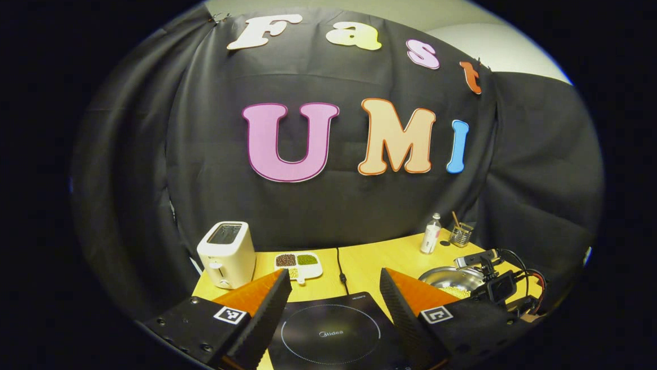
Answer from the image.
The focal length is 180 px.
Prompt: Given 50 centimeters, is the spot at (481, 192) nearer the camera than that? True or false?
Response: false

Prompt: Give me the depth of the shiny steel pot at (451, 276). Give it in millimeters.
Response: about 360 millimeters

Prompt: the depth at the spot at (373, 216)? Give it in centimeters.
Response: about 68.5 centimeters

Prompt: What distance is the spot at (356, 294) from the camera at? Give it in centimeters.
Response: about 36.2 centimeters

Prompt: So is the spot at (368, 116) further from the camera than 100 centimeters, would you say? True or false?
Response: false

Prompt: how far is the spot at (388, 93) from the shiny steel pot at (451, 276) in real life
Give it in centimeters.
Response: about 72.3 centimeters

